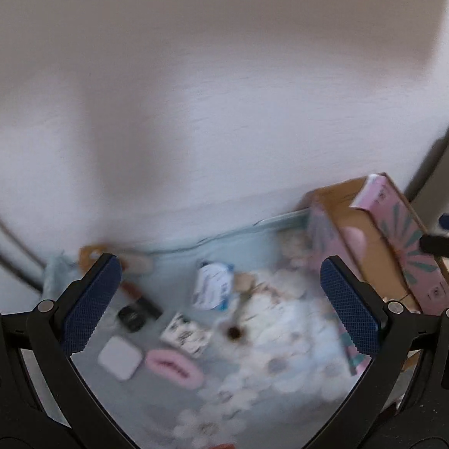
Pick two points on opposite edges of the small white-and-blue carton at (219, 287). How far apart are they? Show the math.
Real size ≈ 6.8 cm
Edges: (194, 282), (233, 291)
Apparent size = √((233 − 194)² + (291 − 282)²) = 40 px
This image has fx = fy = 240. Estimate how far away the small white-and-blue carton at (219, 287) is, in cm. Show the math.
Distance = focal length × real size / apparent size = 240 × 6.8 / 40 = 40.8 cm
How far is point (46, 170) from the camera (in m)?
0.241
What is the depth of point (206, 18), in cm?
17.0
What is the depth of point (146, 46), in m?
0.178
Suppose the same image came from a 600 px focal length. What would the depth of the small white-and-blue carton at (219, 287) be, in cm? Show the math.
Distance = focal length × real size / apparent size = 600 × 6.8 / 40 = 102.0 cm
